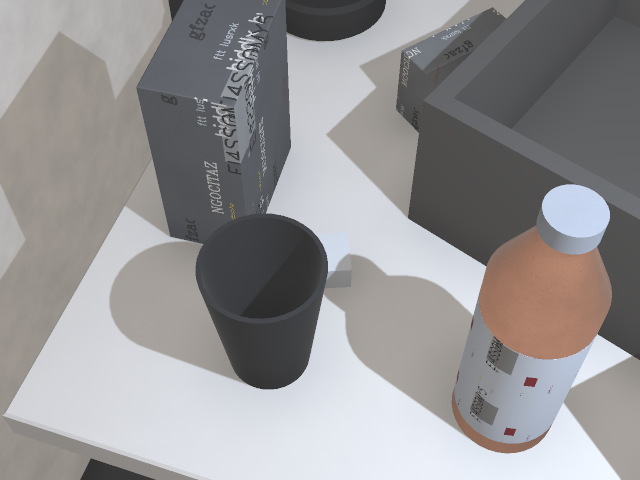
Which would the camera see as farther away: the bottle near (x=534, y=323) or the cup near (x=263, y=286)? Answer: The cup is further away.
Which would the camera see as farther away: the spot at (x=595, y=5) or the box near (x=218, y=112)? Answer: The spot at (x=595, y=5) is further away.
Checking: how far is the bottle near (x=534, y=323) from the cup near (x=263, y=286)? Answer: Approximately 0.197 m.
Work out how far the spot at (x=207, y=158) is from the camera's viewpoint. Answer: Maybe 0.557 m.
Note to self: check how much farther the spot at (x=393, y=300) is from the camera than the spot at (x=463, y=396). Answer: I'd say 0.080 m.
